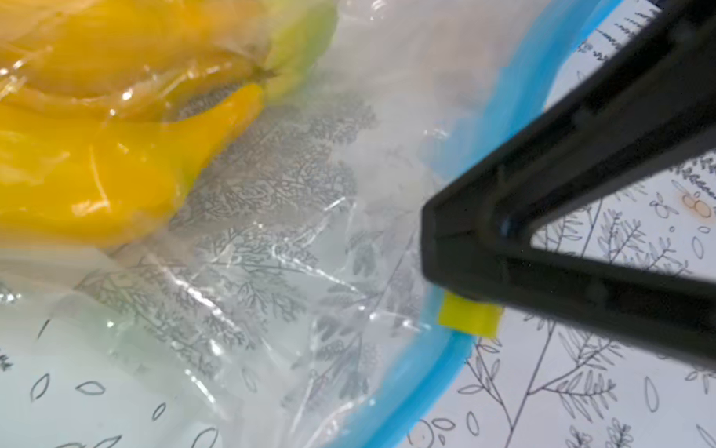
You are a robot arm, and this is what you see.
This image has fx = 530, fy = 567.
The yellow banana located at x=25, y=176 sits 0.104 meters from the camera.
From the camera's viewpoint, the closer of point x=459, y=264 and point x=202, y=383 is point x=459, y=264.
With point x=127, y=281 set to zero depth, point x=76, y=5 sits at -0.029 meters.
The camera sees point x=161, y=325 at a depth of 0.140 meters.
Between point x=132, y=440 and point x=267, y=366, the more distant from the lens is point x=267, y=366.
